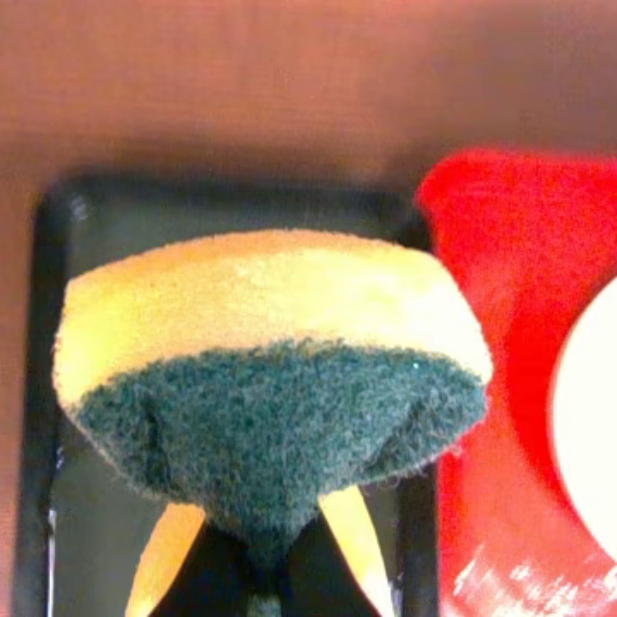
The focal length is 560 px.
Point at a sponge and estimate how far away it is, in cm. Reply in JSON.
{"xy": [271, 376], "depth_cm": 6.5}
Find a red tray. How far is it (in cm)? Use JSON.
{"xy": [545, 221], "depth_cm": 32.2}
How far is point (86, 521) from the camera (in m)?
0.270
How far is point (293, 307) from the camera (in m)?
0.066
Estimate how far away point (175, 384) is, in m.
0.066
